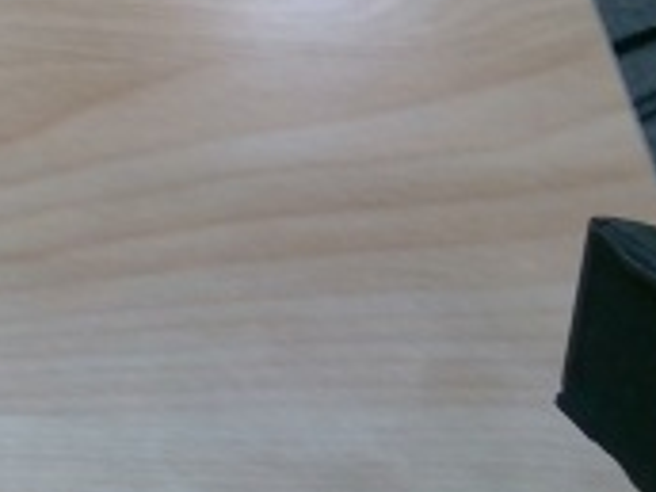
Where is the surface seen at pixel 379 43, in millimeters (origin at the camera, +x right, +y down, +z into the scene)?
(11, -47, 196)

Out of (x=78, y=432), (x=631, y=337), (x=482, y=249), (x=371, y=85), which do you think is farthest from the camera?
(x=371, y=85)

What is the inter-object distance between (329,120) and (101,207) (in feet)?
0.17

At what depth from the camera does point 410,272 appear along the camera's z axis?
0.535ft

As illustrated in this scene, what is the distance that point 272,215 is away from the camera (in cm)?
16.8

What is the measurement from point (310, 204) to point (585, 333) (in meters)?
0.08

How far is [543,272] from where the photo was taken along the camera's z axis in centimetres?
16.5

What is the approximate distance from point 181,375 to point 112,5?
0.10m

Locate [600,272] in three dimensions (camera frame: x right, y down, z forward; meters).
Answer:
(0.028, 0.003, 0.095)

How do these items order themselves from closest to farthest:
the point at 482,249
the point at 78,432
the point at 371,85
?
1. the point at 78,432
2. the point at 482,249
3. the point at 371,85

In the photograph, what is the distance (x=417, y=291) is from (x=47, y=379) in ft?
0.23

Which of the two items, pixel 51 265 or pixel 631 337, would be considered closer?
pixel 631 337

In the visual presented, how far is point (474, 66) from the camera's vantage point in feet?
0.63

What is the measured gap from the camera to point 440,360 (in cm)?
15.4

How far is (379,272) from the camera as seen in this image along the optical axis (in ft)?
0.53

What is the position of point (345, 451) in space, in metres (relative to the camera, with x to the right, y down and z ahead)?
(0.002, 0.035, 0.143)

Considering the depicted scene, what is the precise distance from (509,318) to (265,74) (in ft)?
0.25

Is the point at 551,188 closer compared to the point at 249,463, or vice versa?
the point at 249,463

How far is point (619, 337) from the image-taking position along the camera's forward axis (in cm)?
9.3

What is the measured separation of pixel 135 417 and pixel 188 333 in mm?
19

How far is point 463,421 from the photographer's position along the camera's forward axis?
0.486ft

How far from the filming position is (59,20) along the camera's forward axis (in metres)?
0.19

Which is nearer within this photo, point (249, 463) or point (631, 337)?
point (631, 337)
